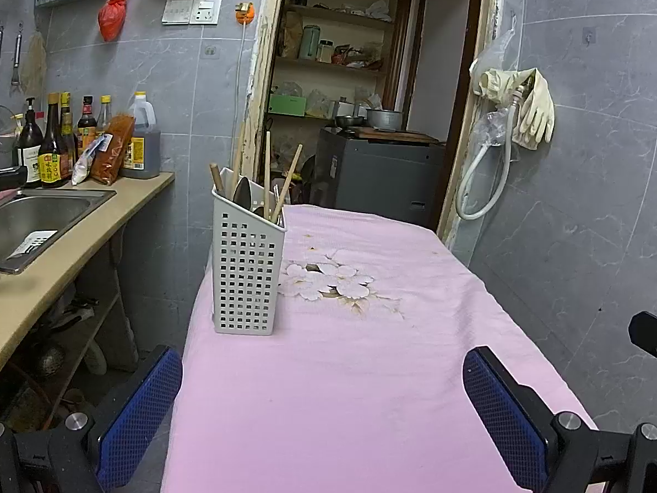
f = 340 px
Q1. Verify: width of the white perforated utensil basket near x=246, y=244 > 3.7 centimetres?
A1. yes

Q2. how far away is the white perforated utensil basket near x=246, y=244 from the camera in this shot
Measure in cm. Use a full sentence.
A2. From the lens, the white perforated utensil basket near x=246, y=244 is about 33.4 centimetres away.

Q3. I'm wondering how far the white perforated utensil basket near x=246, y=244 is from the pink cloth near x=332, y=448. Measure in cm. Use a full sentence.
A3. The distance separating the pink cloth near x=332, y=448 and the white perforated utensil basket near x=246, y=244 is roughly 21.1 centimetres.

